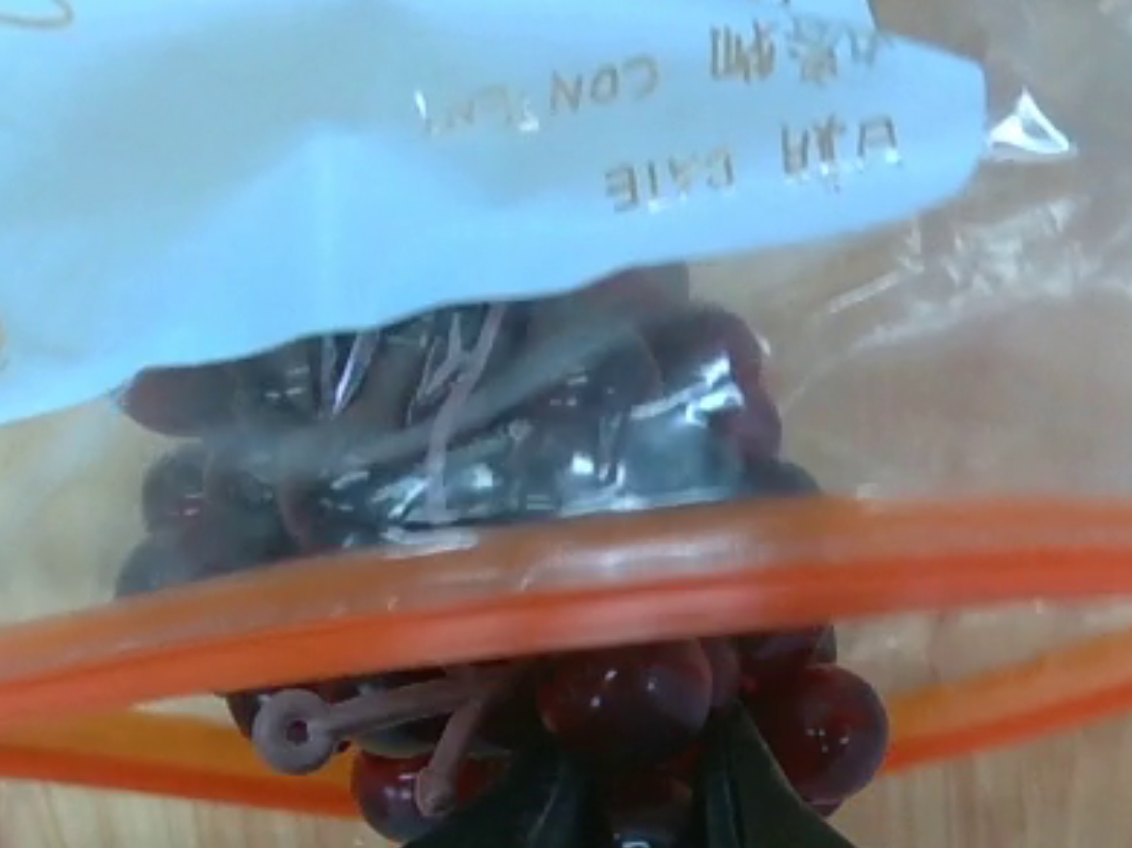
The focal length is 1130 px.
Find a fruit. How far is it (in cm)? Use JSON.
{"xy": [817, 719], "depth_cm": 14.0}
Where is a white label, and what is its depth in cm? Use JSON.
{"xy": [186, 128], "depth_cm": 10.6}
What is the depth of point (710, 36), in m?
0.109
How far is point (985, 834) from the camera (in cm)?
23.6
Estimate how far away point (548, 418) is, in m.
0.111
